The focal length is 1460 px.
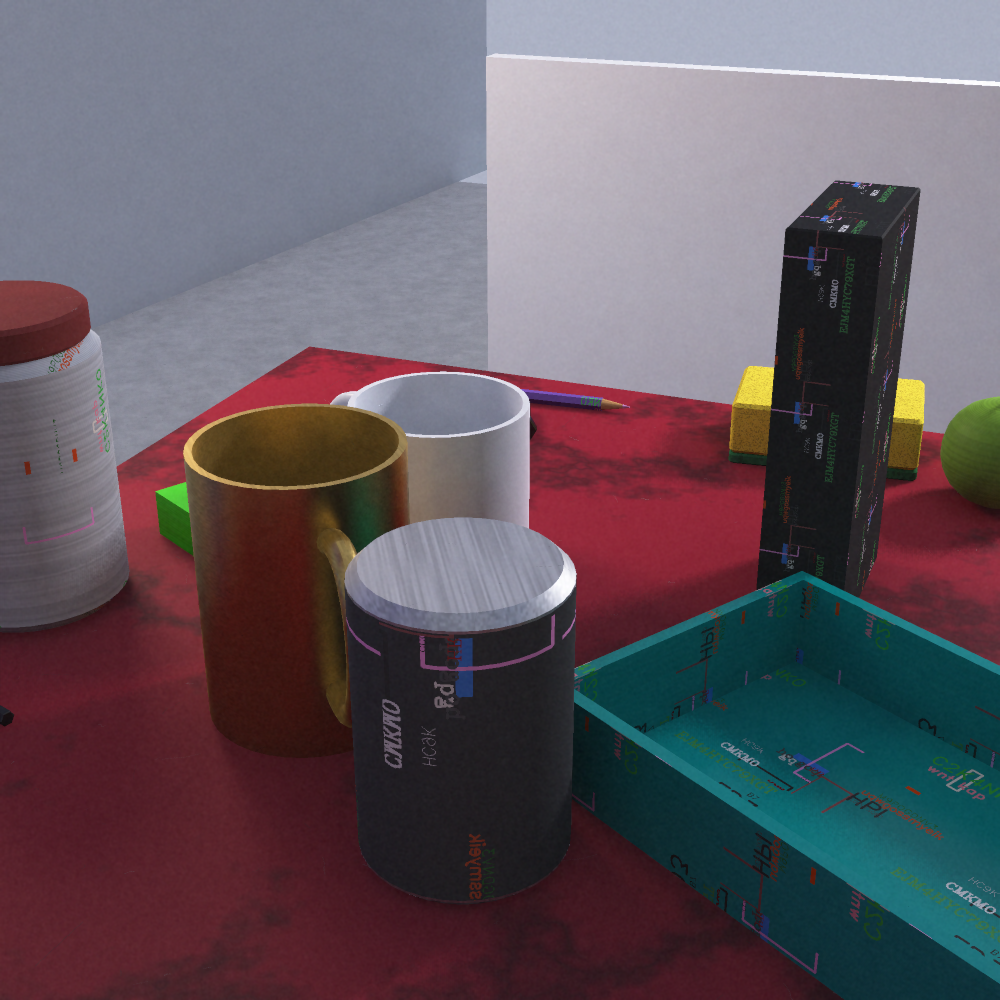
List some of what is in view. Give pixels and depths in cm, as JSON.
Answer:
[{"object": "mug", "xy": [287, 563], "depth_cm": 52.2}]

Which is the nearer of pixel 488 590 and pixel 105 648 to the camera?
pixel 488 590

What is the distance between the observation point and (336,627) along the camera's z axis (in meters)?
0.537

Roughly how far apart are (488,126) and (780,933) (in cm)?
91.5

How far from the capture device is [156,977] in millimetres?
452

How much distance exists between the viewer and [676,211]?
1213 mm

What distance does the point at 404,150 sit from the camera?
5260 mm

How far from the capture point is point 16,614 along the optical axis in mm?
633

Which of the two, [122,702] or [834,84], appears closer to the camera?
[122,702]

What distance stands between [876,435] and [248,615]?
0.924 feet

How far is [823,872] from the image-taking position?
43.5 cm

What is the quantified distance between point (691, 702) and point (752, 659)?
3.5cm

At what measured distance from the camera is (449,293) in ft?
14.146

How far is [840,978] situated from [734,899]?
44 millimetres

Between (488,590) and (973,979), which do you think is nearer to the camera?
(973,979)

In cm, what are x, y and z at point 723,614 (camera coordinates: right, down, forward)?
(8.8, 4.5, 57.2)

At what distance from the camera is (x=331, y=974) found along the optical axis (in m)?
0.453

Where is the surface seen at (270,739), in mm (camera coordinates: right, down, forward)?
(-87, 91, 555)
